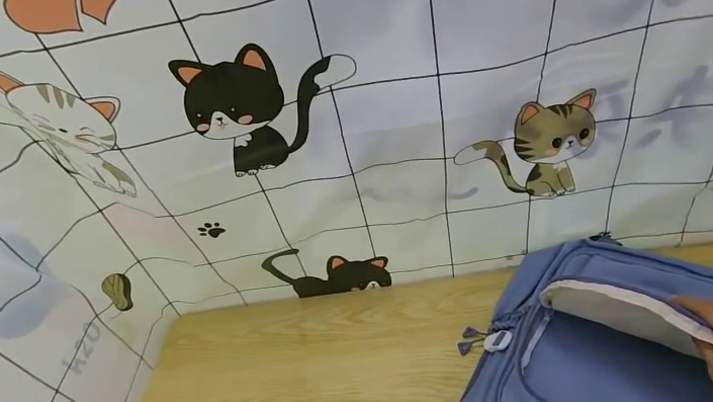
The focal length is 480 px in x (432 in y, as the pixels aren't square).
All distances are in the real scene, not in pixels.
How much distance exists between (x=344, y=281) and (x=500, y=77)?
0.427 meters

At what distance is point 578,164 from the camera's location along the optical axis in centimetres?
64.7

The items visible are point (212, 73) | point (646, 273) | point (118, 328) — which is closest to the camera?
point (212, 73)

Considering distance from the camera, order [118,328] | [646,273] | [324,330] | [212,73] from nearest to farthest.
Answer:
[212,73] < [646,273] < [118,328] < [324,330]

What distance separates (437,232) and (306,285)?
241 mm

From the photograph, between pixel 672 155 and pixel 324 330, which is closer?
pixel 672 155

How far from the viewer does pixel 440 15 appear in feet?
1.626

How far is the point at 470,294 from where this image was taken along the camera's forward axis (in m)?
0.740

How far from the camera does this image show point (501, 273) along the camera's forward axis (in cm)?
75.2

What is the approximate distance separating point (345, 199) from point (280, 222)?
96 millimetres

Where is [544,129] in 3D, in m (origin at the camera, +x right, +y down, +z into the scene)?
(0.235, -0.098, 0.602)

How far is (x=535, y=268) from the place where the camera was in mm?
689

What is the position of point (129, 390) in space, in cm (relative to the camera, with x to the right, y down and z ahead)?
(-32.2, 29.9, 66.9)

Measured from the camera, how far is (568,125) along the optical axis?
1.974 feet

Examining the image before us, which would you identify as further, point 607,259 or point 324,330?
point 324,330

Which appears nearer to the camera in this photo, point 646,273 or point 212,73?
point 212,73

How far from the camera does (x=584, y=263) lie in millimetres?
643

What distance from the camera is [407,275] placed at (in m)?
0.778

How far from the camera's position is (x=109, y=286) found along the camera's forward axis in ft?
2.184

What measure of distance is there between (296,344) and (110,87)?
46.2 cm

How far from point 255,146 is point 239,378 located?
384 millimetres

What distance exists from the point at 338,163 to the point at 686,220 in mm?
533

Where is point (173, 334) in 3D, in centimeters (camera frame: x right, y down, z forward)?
(-30.5, 24.9, 79.6)
